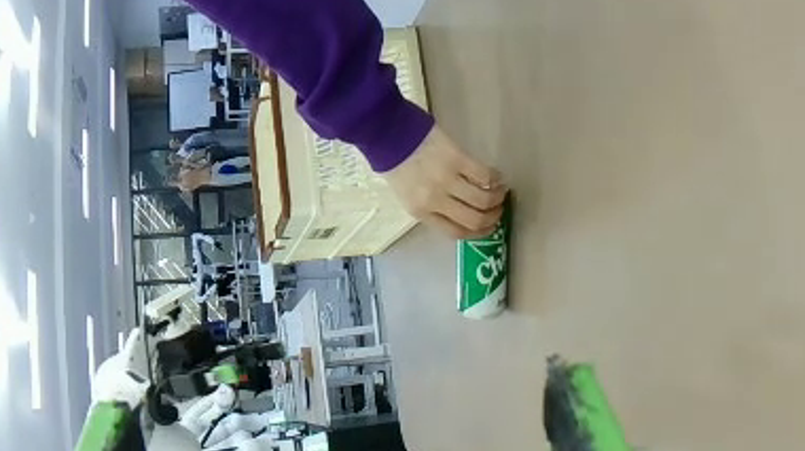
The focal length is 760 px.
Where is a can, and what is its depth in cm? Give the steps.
Location: (481, 267)
Edge pixels: (456, 255), (508, 257)
Span in pixels = sqrt((508 - 456)^2 + (257 - 255)^2) = 52 px
Actual span ≈ 5.6 cm
Distance from the camera = focal length * actual span / span in pixels = 760 * 5.6 / 52 = 81.8 cm
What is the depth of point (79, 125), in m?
5.231
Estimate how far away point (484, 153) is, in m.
0.824
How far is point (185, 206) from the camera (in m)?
5.386
